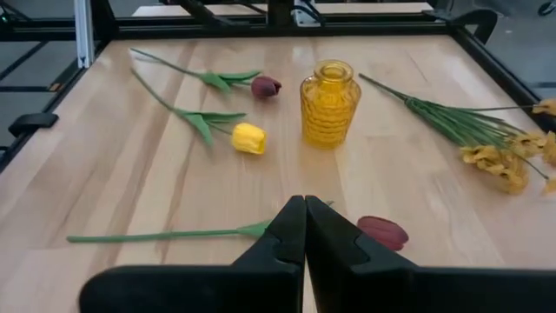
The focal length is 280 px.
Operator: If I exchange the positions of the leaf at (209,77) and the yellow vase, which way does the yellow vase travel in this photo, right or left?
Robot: left
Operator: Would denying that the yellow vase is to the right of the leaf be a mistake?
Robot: yes
